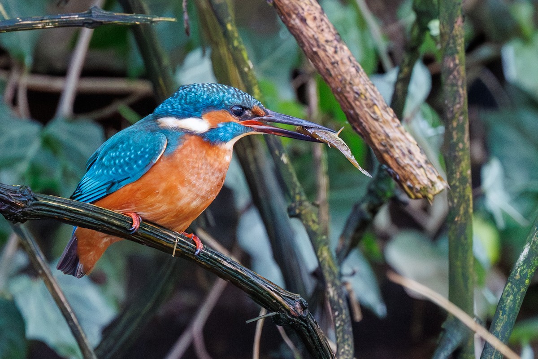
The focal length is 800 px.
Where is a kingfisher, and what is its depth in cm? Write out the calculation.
Location: (169, 163)
Edges: (57, 267), (257, 100)
Size in the image = sqrt((257 - 57)**2 + (267 - 100)**2) = 261 px
Actual size ~ 12.6 cm
Distance from the camera = focal length * actual size / size in the image = 800 * 12.6 / 261 = 38.6 cm
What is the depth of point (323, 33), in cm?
40.8
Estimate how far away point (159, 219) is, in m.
0.378
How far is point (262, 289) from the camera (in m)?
0.366
